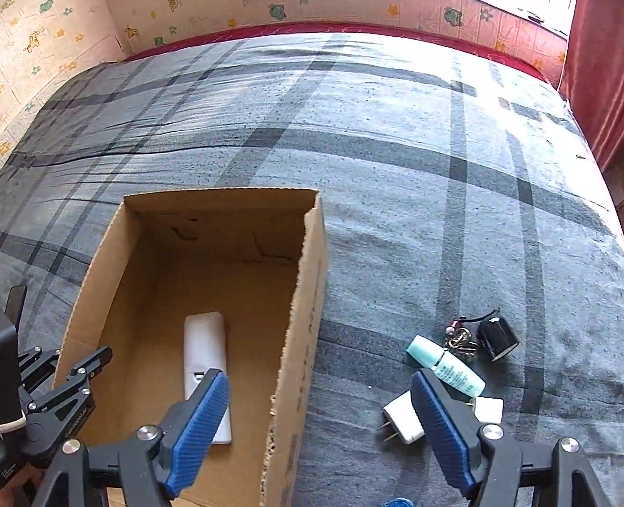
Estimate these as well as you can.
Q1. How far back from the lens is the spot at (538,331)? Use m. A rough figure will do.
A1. 0.25 m

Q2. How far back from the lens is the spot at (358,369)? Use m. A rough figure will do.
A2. 0.26 m

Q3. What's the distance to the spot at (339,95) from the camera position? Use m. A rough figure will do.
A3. 0.51 m

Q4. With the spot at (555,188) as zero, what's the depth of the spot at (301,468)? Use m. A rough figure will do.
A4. -0.15 m

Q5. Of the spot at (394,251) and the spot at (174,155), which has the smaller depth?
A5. the spot at (394,251)

